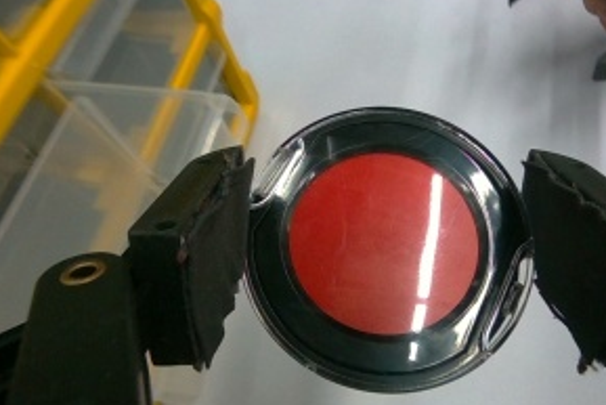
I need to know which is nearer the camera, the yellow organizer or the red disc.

the red disc

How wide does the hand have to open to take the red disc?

35mm

